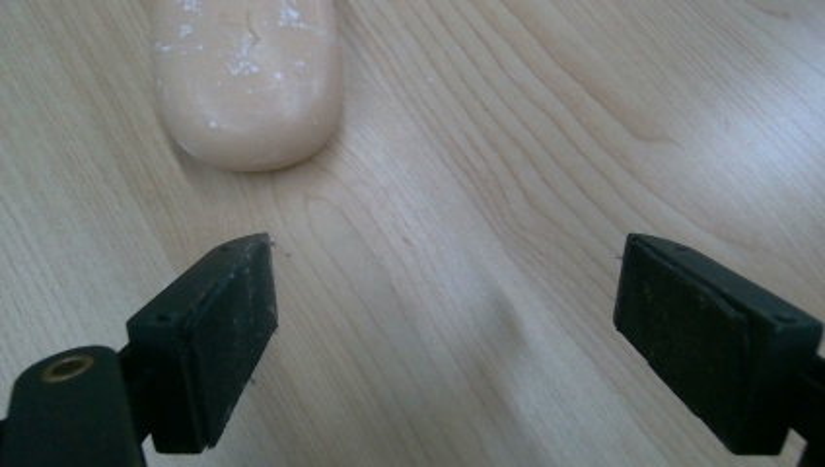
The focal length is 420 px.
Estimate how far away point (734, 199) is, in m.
0.16
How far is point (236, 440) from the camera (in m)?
0.12
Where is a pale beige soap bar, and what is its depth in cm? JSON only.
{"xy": [244, 53], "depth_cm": 12.2}
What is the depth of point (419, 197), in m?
0.14
